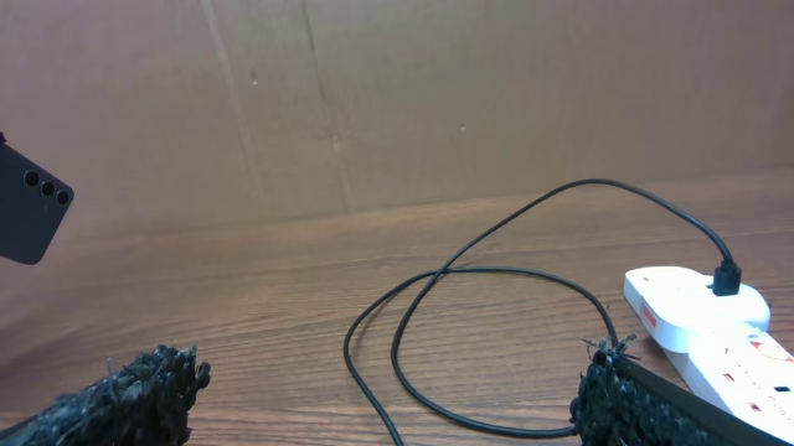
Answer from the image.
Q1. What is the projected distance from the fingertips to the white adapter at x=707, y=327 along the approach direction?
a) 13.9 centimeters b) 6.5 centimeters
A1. a) 13.9 centimeters

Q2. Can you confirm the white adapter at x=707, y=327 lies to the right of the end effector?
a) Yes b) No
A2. a) Yes

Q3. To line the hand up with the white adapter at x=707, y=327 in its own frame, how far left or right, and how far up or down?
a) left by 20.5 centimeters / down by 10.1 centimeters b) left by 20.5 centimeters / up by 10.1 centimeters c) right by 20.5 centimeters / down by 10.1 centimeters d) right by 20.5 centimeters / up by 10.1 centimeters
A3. c) right by 20.5 centimeters / down by 10.1 centimeters

